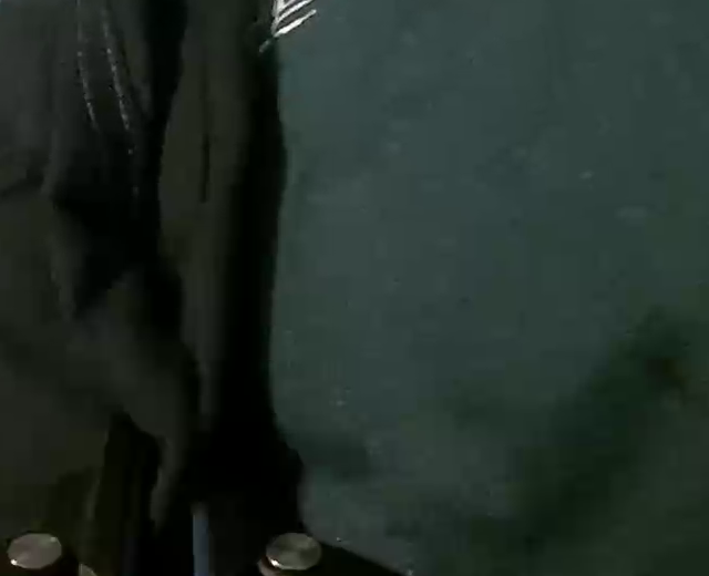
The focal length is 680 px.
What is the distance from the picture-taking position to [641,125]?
0.06m

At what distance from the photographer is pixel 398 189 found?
0.317 feet

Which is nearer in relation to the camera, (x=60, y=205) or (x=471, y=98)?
(x=471, y=98)

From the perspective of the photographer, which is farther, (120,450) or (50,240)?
(50,240)

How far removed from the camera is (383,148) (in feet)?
0.33

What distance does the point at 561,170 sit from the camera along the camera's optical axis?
0.07 metres

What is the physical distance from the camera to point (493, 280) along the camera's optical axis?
8.0 centimetres

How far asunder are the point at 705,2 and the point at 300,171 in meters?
0.07

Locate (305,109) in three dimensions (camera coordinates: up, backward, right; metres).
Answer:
(0.032, -0.118, -0.008)

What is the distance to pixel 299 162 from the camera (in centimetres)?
11.7

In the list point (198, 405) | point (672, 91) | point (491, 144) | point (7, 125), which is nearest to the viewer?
point (672, 91)

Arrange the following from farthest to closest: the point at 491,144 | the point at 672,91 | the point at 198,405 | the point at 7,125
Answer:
the point at 7,125 > the point at 198,405 > the point at 491,144 > the point at 672,91

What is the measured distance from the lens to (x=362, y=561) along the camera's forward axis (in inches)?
3.24

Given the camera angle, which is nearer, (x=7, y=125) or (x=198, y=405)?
(x=198, y=405)

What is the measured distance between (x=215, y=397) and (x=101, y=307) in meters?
0.03

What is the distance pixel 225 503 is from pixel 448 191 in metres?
0.05

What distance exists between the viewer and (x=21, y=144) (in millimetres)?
145

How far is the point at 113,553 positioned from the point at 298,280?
51mm

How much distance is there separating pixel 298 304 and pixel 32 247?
65 mm

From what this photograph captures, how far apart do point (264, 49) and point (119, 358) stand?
7.1 centimetres

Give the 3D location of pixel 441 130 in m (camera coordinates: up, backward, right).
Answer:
(0.021, -0.091, 0.012)

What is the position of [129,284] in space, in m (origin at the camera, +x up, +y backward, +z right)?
(0.001, -0.126, -0.043)

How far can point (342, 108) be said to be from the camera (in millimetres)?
110
